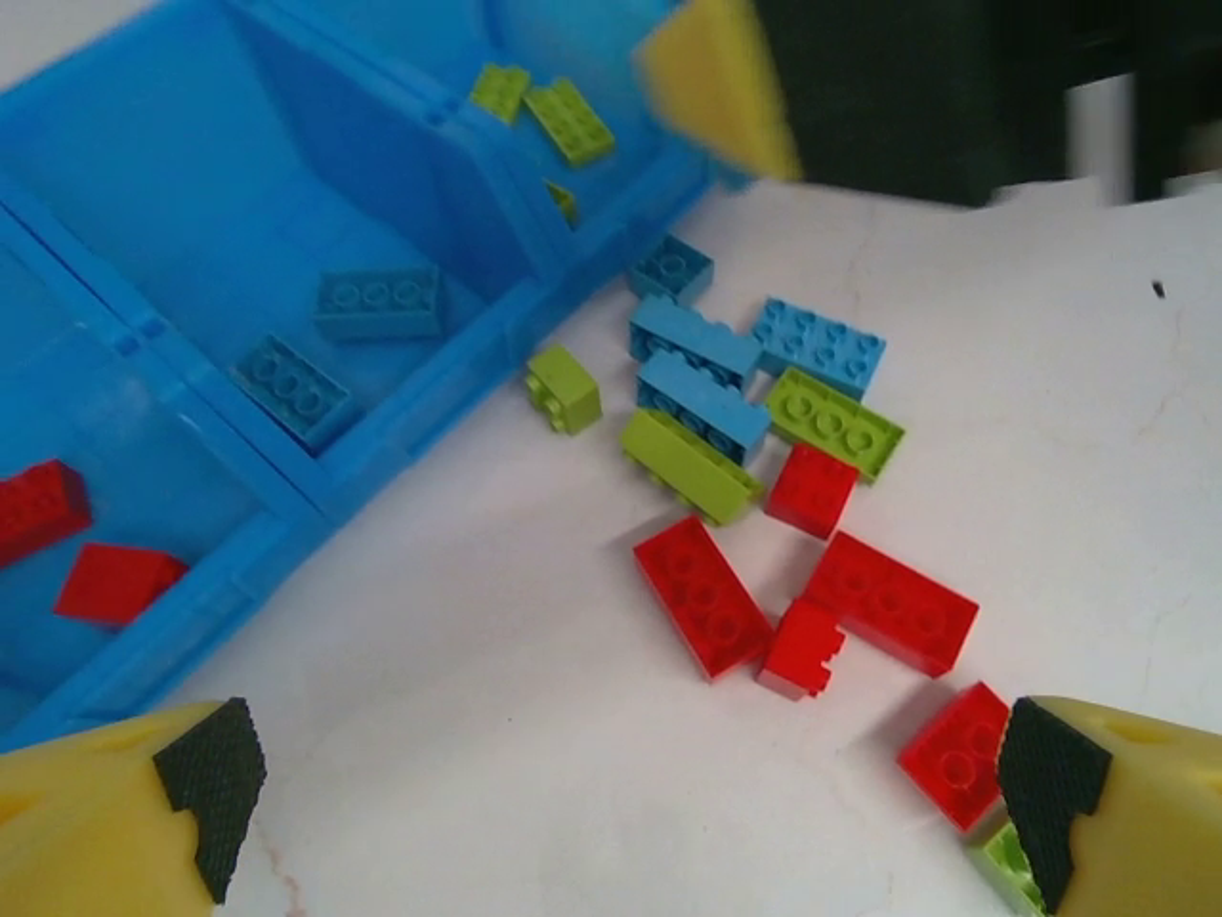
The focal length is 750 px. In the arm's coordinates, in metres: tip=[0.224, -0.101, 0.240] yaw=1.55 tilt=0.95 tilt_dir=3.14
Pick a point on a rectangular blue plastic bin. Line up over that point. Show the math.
Rectangular blue plastic bin: at (176, 482)
Going straight down, the gripper lands at: (647, 822)
Gap right in the image ≈ -0.226 m
Gap up in the image ≈ 0.152 m
Image right, in the arm's axes = (cos(yaw), sin(yaw)) = (cos(1.55), sin(1.55)) = (0.021, 1.000)
Image up, in the arm's axes = (-sin(yaw), cos(yaw)) = (-1.000, 0.021)
Move = gap right × image right + gap up × image up = -0.226 × (0.021, 1.000) + 0.152 × (-1.000, 0.021) = (-0.157, -0.223) m
New position = tip + move = (0.224, -0.101) + (-0.157, -0.223) = (0.067, -0.324) m
Distance to move = √((-0.157)² + (-0.223)²) = 0.273 m
Lined up before the move (within 0.02 m)? 0.273 ≥ 0.02, so no
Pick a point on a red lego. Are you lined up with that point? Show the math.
Red lego: at (718, 619)
Going straight down, the gripper lands at: (647, 822)
Gap right in the image ≈ 0.031 m
Gap up in the image ≈ 0.074 m
Image right, in the arm's axes = (cos(yaw), sin(yaw)) = (cos(1.55), sin(1.55)) = (0.021, 1.000)
Image up, in the arm's axes = (-sin(yaw), cos(yaw)) = (-1.000, 0.021)
Move = gap right × image right + gap up × image up = 0.031 × (0.021, 1.000) + 0.074 × (-1.000, 0.021) = (-0.073, 0.033) m
New position = tip + move = (0.224, -0.101) + (-0.073, 0.033) = (0.151, -0.068) m
Distance to move = √((-0.073)² + 0.033²) = 0.080 m
Lined up (within 0.02 m)? 0.080 ≥ 0.02, so no
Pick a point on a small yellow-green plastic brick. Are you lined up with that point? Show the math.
Small yellow-green plastic brick: at (562, 390)
Going straight down, the gripper lands at: (647, 822)
Gap right in the image ≈ -0.034 m
Gap up in the image ≈ 0.179 m
Image right, in the arm's axes = (cos(yaw), sin(yaw)) = (cos(1.55), sin(1.55)) = (0.021, 1.000)
Image up, in the arm's axes = (-sin(yaw), cos(yaw)) = (-1.000, 0.021)
Move = gap right × image right + gap up × image up = -0.034 × (0.021, 1.000) + 0.179 × (-1.000, 0.021) = (-0.180, -0.030) m
New position = tip + move = (0.224, -0.101) + (-0.180, -0.030) = (0.044, -0.131) m
Distance to move = √((-0.180)² + (-0.030)²) = 0.182 m
Lined up (within 0.02 m)? 0.182 ≥ 0.02, so no
